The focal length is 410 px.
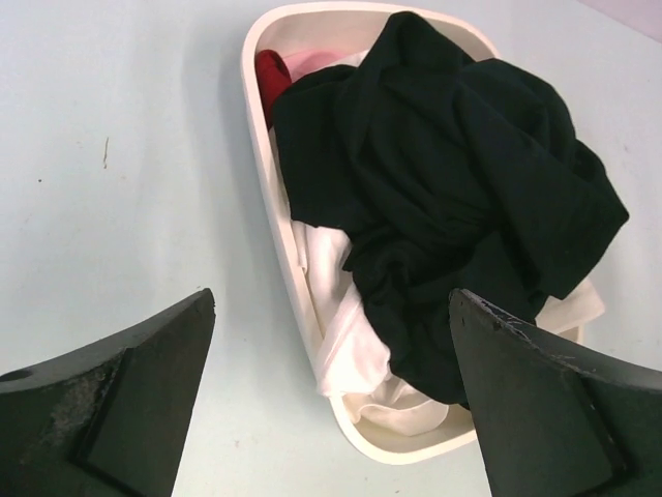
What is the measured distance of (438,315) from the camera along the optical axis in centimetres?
26.3

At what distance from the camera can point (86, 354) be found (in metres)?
0.089

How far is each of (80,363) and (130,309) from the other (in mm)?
237

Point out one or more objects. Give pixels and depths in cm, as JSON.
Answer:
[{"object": "white t-shirt", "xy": [341, 343], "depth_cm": 24.6}]

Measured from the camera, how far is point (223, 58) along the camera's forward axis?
36.3 centimetres

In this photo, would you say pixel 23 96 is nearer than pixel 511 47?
Yes

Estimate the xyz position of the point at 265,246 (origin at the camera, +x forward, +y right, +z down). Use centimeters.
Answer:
(34.8, -6.0, -0.4)

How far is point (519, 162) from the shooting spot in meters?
0.272

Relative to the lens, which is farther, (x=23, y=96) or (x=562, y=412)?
(x=23, y=96)

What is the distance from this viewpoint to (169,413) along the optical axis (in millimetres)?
108

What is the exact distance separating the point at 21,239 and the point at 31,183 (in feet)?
0.134

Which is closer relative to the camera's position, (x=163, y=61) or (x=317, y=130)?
(x=317, y=130)

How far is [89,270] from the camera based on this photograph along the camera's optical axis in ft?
0.952

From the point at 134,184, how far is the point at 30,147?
0.237 feet

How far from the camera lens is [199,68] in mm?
352

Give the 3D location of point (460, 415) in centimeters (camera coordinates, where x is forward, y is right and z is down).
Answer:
(32.2, 10.1, 13.1)

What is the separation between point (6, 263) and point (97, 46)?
18.2 cm

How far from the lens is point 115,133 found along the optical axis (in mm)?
314
